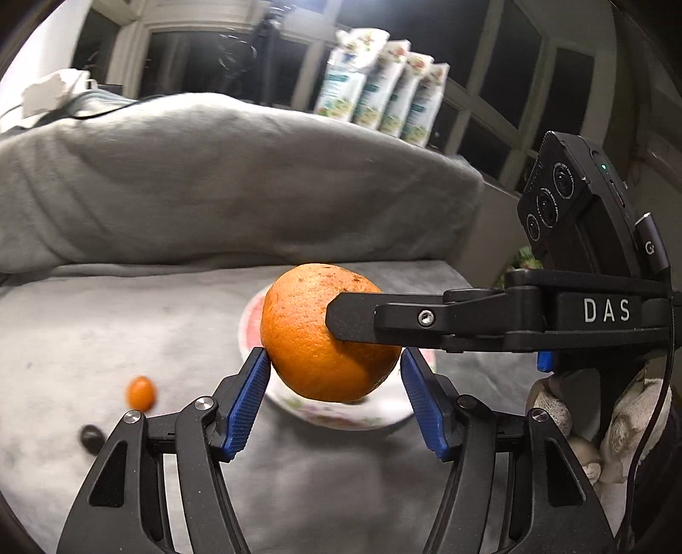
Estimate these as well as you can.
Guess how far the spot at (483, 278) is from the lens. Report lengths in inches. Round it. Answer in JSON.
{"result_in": 26}
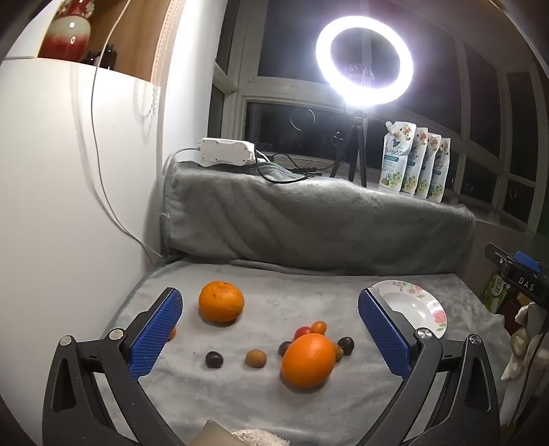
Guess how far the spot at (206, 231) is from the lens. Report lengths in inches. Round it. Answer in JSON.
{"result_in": 17}
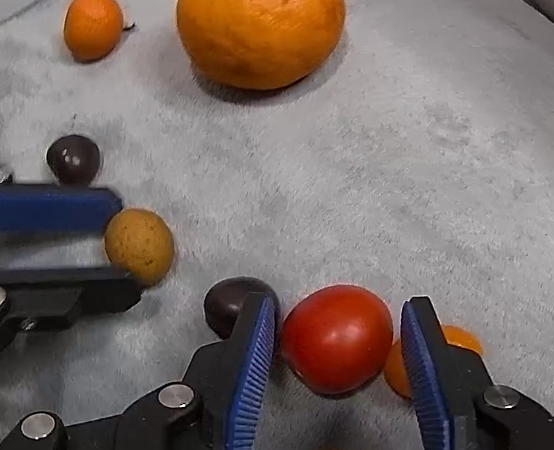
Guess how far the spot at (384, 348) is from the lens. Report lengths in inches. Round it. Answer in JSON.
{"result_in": 5}
